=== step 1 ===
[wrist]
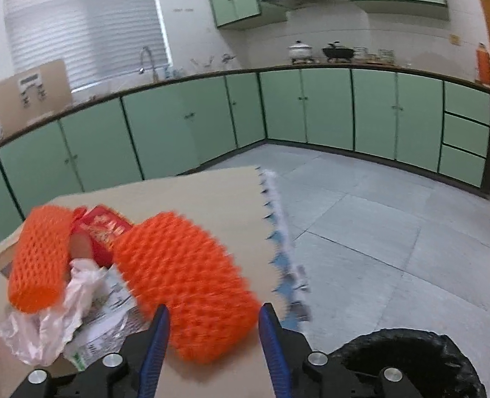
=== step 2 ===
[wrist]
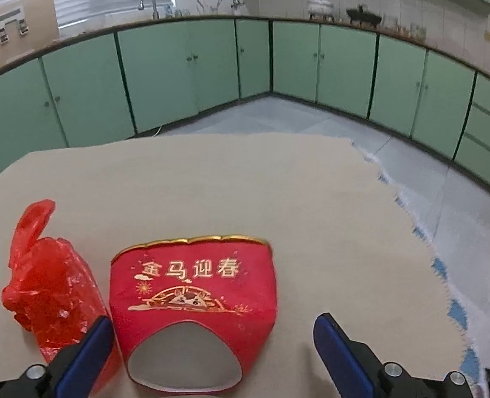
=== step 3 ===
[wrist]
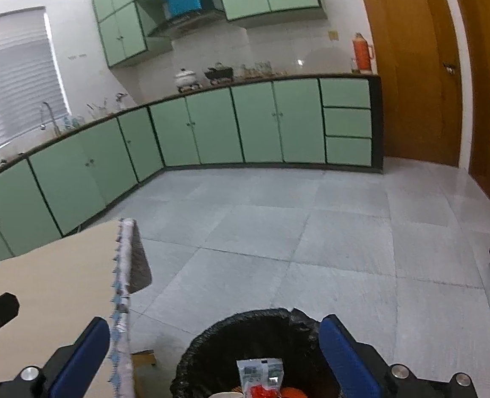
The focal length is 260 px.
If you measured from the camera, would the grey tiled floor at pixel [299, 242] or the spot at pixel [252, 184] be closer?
grey tiled floor at pixel [299, 242]
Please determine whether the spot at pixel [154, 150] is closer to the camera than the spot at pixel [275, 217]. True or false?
false
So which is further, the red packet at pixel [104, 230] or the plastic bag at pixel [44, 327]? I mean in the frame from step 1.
red packet
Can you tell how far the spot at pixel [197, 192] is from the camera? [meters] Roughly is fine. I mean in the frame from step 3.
2.08
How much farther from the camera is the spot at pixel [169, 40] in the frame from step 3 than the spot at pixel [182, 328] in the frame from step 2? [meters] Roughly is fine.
2.44
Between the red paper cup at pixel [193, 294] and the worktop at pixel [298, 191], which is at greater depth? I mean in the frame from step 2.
worktop
